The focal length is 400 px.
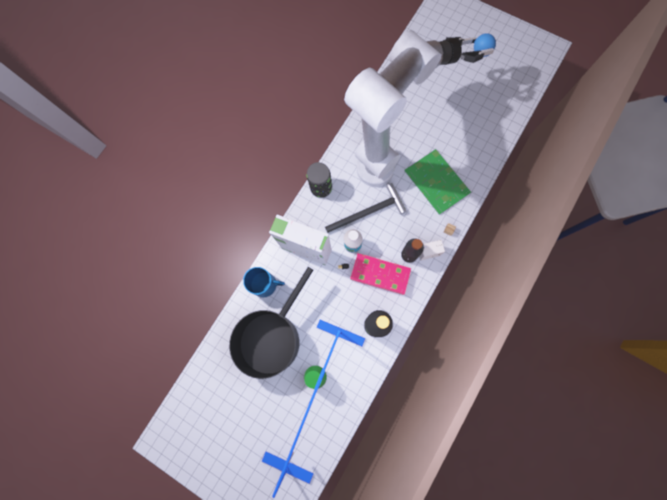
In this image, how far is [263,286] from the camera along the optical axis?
4.379 ft

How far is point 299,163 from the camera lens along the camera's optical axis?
2.08 metres

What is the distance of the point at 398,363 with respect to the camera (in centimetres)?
184.8

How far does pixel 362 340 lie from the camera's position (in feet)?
4.19

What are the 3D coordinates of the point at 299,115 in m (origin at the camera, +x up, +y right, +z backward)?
(0.718, -0.180, -2.137)

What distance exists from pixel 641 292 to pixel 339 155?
5.179ft

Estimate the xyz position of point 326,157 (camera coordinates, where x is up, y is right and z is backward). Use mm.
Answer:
(331, -25, -1429)

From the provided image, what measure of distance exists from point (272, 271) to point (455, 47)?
887 mm

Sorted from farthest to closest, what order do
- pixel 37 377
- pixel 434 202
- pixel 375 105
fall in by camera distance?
pixel 37 377 → pixel 434 202 → pixel 375 105

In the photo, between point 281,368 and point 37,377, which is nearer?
point 281,368

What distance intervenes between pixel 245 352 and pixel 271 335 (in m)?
0.10

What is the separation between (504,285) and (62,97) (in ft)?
8.08

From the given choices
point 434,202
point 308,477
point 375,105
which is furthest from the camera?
point 434,202

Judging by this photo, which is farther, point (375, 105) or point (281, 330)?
point (281, 330)

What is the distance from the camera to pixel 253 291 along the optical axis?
4.372 feet

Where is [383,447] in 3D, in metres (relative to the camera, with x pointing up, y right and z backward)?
(-0.649, 0.163, -1.314)

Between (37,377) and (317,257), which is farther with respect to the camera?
(37,377)

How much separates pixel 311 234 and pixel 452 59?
665mm

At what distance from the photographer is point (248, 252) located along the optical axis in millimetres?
1989

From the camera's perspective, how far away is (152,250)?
6.597ft

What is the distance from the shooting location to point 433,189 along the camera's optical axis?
1376 mm

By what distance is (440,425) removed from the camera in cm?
90.5

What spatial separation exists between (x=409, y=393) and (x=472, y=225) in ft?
3.12
